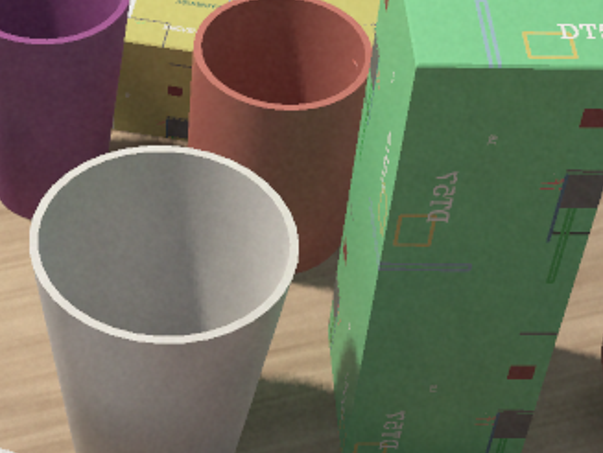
<question>From where this photo was taken, how far away is the cup at [45, 80] (millimeters)?</question>
<answer>650 mm.</answer>
<question>I want to know how far pixel [331, 218] is from the camera. (Unit: millimeters)</question>
<answer>700 mm.</answer>
<question>What is the direct line distance between pixel [133, 59] and the cup at [45, 80] (millimeters)?</question>
<answer>85 mm.</answer>
<question>Camera distance of pixel [187, 240] (millimeters)?</question>
<answer>625 mm.</answer>
<question>Work out how far pixel [155, 304] is from the camera's viewpoint. (Unit: millimeters)</question>
<answer>646 mm.</answer>
<question>How far from the camera would you say pixel [417, 249] is (millimeters)?</question>
<answer>560 mm.</answer>
<question>Please tell me the depth of pixel [133, 59] as seen from the camera. (Unit: millimeters)</question>
<answer>729 mm.</answer>
